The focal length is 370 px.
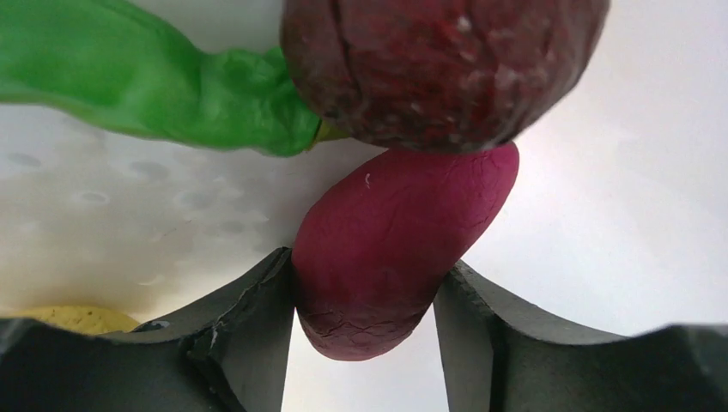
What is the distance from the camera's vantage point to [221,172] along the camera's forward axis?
10.7cm

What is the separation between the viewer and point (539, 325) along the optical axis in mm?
72

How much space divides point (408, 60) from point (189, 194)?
7.6 centimetres

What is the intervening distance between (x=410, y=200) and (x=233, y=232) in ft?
0.209

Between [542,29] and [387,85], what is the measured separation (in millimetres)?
33

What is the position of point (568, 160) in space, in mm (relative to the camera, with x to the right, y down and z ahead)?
(78, -19, 146)

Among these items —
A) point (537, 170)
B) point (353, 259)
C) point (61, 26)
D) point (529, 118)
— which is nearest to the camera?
point (61, 26)

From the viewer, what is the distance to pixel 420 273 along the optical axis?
12.0 centimetres

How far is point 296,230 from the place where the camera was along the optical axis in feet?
0.449

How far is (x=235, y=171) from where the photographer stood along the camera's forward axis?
108 mm

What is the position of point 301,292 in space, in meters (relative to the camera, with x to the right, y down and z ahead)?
(-0.024, 0.029, 0.131)

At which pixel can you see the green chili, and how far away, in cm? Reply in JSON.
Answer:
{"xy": [154, 94], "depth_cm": 7.7}

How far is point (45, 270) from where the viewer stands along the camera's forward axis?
0.120 m

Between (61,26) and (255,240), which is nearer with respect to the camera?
(61,26)

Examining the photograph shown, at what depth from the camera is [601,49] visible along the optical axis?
107 millimetres

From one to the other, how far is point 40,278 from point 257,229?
2.86 inches

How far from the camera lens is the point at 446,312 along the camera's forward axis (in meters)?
0.118

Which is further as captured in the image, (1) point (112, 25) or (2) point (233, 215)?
(2) point (233, 215)
